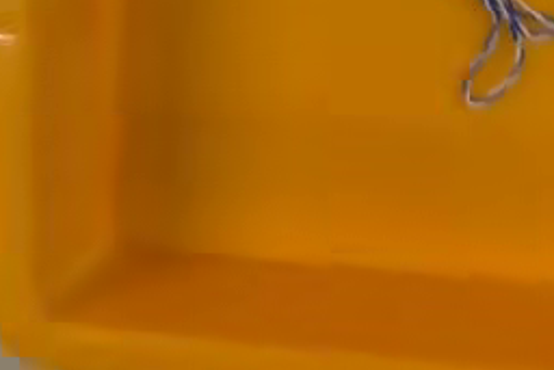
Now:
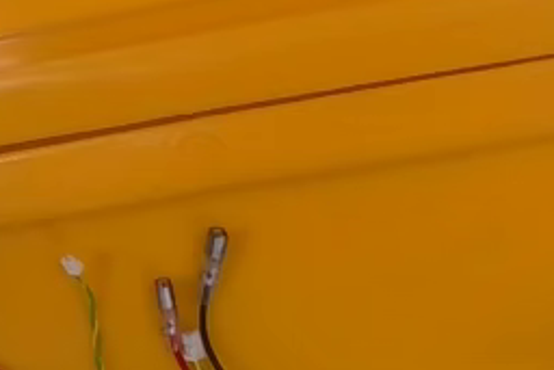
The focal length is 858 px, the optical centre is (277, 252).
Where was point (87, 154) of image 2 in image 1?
out of view
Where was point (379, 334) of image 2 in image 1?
out of view
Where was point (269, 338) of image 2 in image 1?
out of view
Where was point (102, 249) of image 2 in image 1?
out of view
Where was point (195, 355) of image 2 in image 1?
out of view
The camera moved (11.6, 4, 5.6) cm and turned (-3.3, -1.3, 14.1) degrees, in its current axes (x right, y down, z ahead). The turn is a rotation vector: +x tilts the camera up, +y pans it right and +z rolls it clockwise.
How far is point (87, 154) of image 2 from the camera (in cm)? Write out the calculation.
In image 1: out of view, so can't triangulate
Estimated depth ≈ 17.3 cm
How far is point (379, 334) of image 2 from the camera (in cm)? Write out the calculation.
In image 1: out of view, so can't triangulate
Estimated depth ≈ 25.1 cm
